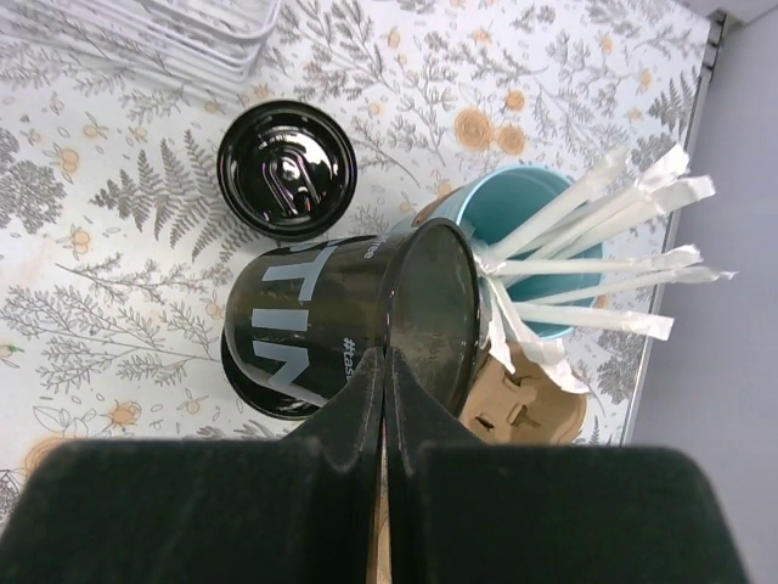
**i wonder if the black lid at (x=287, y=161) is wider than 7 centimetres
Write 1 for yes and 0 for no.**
1

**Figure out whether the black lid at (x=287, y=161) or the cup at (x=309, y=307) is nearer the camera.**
cup

